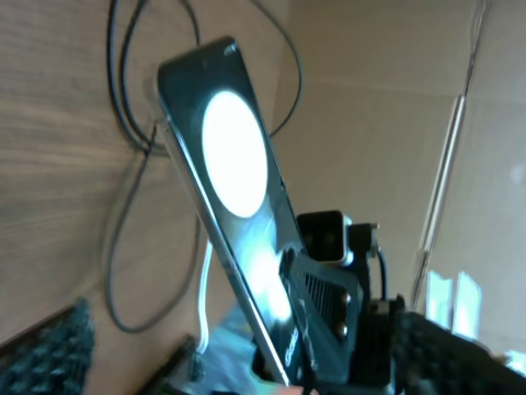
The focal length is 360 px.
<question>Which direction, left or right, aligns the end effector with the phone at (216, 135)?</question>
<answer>left</answer>
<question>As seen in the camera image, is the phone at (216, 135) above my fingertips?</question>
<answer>yes</answer>
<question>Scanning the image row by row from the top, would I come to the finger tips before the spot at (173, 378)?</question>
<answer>yes</answer>
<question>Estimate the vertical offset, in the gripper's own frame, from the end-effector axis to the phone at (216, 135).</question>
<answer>up by 33 millimeters</answer>
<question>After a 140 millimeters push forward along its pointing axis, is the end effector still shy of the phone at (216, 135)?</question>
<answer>no</answer>
